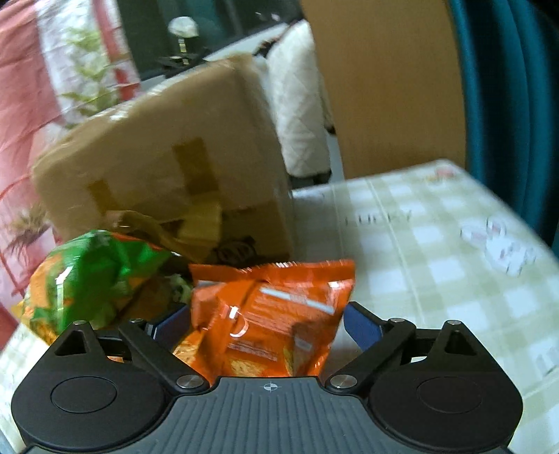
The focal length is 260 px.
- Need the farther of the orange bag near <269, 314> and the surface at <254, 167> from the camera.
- The surface at <254, 167>.
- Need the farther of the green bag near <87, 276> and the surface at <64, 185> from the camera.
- The surface at <64, 185>.
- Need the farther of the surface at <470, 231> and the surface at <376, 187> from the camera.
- The surface at <376, 187>.
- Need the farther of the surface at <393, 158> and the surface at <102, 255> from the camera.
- The surface at <393, 158>.
